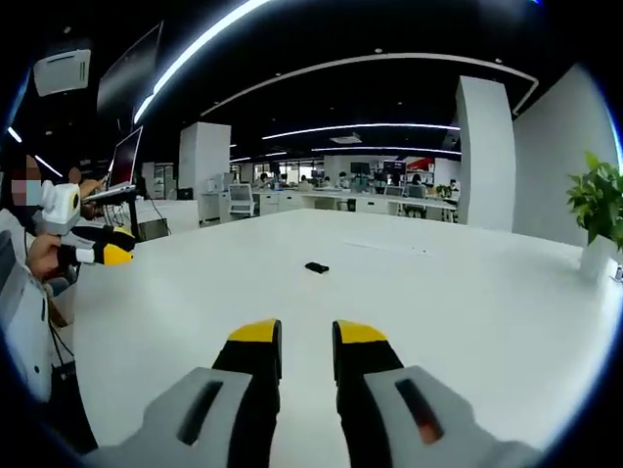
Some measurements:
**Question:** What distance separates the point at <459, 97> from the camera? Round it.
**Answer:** 183 cm

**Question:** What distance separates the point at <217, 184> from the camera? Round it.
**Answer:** 399 cm

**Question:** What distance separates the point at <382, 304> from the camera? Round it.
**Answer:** 25 cm

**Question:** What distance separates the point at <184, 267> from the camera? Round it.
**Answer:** 34 cm

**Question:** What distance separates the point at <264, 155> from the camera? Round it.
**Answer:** 503 cm

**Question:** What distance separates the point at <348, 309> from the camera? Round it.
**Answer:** 24 cm

